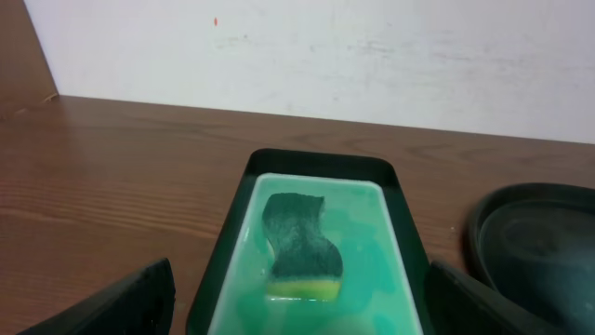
Give the straight-line distance between the sponge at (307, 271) and the tool tip.
A: 0.077 m
B: 0.168 m
C: 0.371 m
D: 0.035 m

B

